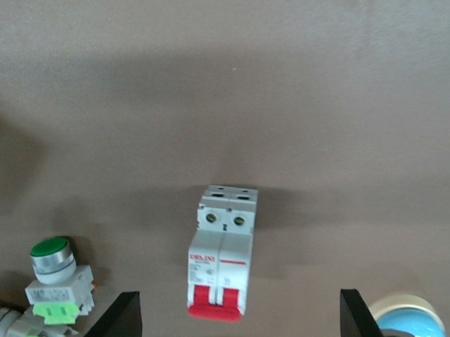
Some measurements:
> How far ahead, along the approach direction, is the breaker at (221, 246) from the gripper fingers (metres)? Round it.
0.05
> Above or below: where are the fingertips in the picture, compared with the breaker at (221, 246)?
below
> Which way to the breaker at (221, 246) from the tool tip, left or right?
left
